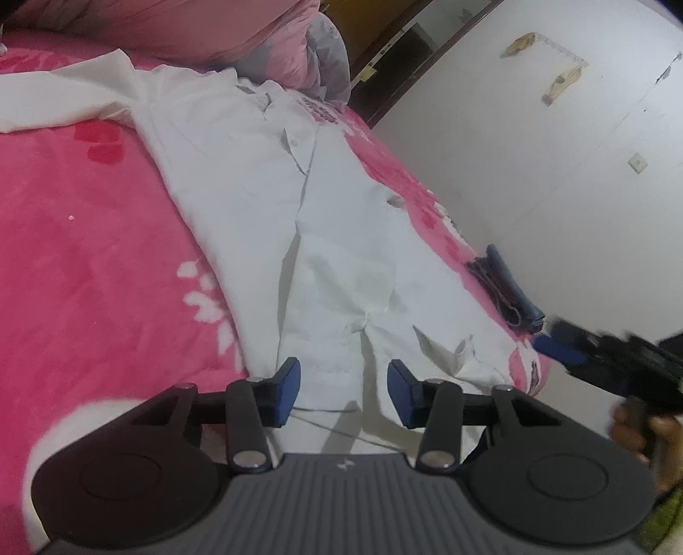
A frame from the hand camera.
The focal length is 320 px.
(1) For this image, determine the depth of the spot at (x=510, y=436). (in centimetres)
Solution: It's 6.3 centimeters away.
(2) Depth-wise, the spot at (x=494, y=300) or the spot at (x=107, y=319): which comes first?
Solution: Looks like the spot at (x=107, y=319).
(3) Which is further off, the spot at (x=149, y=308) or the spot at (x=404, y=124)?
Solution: That would be the spot at (x=404, y=124).
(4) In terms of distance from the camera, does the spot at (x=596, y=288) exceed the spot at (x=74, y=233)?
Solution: Yes.
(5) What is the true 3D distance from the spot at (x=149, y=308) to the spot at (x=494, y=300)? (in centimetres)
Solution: 61.2 centimeters or so.
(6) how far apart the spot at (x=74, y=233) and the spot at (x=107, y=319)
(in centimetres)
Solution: That's roughly 5.8 centimeters.
